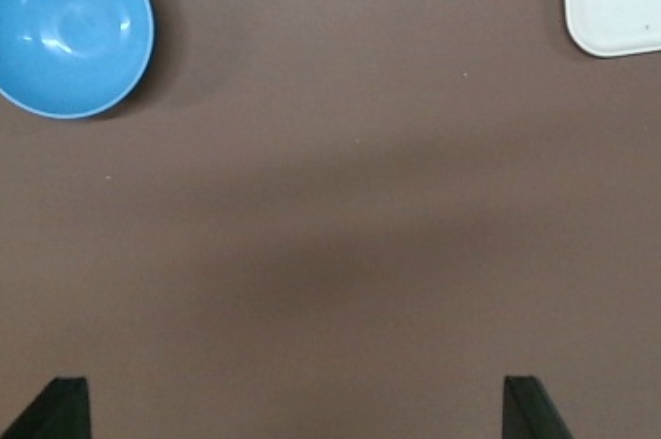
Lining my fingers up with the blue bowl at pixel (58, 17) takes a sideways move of 20.9 centimetres to the left.
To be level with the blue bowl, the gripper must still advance 38.2 centimetres.
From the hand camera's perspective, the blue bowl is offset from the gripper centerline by 11.5 centimetres up.
